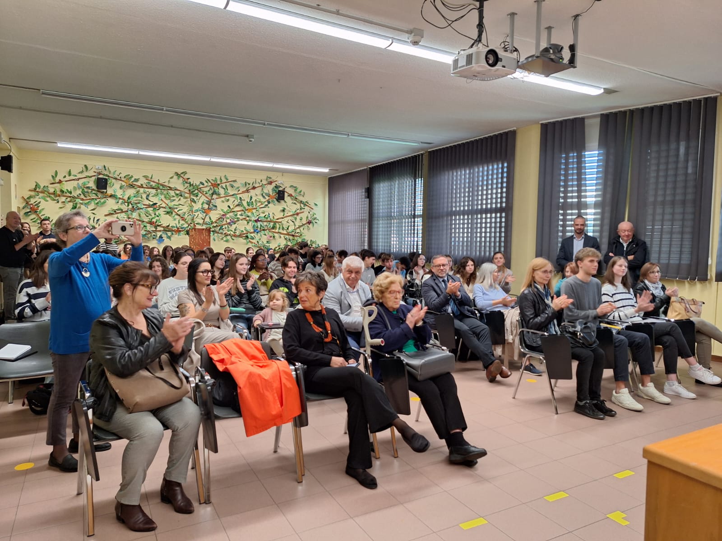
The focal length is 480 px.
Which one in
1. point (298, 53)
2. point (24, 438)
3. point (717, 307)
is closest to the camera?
point (24, 438)

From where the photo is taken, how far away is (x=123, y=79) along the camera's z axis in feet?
18.2

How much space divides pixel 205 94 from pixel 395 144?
4.11 meters

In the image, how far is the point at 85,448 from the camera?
226 cm

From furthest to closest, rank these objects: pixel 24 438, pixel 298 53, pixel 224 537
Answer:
pixel 298 53 → pixel 24 438 → pixel 224 537

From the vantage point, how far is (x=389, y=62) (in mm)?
4906

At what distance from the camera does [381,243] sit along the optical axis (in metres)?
11.6

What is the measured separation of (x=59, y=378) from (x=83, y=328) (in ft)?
1.07

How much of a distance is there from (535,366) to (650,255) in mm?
2201

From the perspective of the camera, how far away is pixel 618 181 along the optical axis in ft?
21.2

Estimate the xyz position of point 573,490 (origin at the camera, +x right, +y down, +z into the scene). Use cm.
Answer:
(120, 124, 274)

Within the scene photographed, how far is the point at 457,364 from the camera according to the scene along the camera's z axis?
225 inches

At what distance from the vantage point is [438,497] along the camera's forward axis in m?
2.65

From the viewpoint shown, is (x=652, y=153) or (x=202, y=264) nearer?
(x=202, y=264)

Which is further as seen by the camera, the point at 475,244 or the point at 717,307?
the point at 475,244

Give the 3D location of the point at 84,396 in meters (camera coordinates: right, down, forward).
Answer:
(-1.35, 0.61, 2.36)

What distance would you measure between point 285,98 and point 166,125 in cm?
258

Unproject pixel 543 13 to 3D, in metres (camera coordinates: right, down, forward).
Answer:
(1.45, -2.05, 3.86)

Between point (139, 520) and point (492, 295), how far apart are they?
4.50 metres

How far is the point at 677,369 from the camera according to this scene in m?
5.29

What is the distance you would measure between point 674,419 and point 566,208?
385 cm

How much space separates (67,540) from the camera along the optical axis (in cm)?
224

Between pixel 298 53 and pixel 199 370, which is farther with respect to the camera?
pixel 298 53
